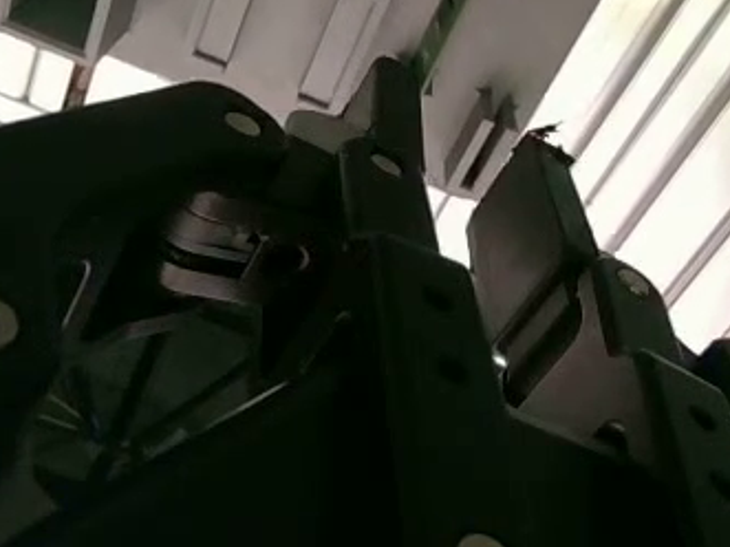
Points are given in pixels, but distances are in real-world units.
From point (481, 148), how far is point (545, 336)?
225 millimetres

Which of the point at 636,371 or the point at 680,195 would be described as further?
the point at 680,195

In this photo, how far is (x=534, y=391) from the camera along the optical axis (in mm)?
122

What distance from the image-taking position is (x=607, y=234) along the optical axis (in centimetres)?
38.8

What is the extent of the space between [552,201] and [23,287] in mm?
84

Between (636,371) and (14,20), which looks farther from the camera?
(14,20)

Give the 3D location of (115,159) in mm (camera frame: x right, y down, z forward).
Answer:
(-26, -12, 93)

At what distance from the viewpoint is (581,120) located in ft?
1.16

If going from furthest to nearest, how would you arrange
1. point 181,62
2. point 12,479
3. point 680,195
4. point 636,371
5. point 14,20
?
1. point 680,195
2. point 181,62
3. point 14,20
4. point 636,371
5. point 12,479

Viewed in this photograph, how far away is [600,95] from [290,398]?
296 millimetres

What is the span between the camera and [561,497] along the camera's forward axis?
85 mm

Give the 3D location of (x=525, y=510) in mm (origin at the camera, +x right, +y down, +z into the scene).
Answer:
(13, 19, 72)

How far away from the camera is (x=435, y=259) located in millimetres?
97

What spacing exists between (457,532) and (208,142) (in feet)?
0.18

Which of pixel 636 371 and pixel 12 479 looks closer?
pixel 12 479

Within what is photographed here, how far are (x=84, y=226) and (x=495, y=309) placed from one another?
0.07 metres

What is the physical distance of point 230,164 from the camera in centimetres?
10.3

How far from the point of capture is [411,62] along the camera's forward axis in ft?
1.10

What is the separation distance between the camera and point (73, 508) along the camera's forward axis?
0.216 ft

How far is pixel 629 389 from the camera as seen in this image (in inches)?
3.94

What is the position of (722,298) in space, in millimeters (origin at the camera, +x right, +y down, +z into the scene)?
(167, 12, 403)

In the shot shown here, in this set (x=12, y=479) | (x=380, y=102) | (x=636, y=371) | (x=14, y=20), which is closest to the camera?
(x=12, y=479)
